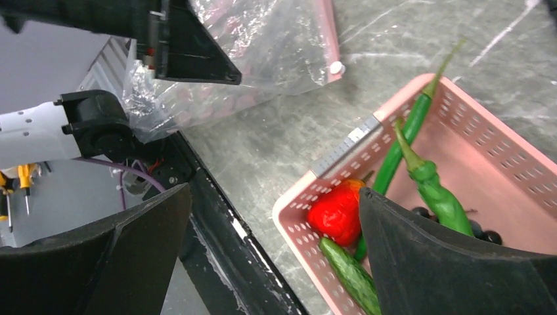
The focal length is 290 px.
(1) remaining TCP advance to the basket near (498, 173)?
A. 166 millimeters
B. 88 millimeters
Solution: B.
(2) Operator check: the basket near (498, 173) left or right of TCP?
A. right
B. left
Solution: A.
